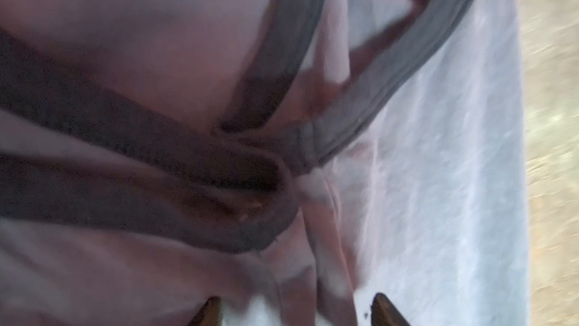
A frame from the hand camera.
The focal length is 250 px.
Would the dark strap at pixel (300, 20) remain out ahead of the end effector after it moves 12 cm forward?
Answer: no
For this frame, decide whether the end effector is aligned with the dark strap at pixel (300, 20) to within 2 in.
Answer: no
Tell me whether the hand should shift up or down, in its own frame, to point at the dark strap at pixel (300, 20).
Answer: up
